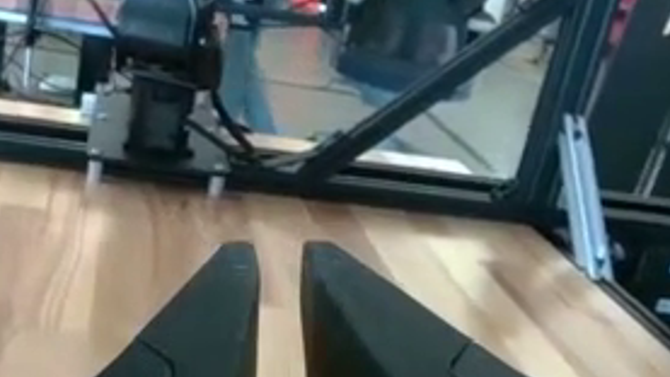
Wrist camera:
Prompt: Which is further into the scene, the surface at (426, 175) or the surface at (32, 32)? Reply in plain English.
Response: Of the surface at (426, 175) and the surface at (32, 32), the one farther from the camera is the surface at (32, 32).

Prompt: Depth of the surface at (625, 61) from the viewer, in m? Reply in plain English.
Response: The depth at the surface at (625, 61) is 3.784 metres.

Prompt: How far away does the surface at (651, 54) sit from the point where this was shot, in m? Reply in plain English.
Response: The surface at (651, 54) is at a depth of 3.654 metres.

